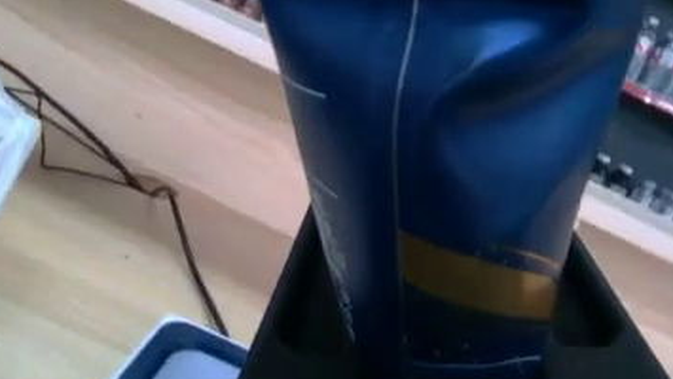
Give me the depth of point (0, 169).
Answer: 0.345 meters
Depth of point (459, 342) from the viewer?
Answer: 0.066 meters
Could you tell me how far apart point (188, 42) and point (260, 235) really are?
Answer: 0.186 meters
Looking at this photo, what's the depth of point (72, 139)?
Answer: 0.580 meters
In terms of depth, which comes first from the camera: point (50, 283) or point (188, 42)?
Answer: Point (50, 283)
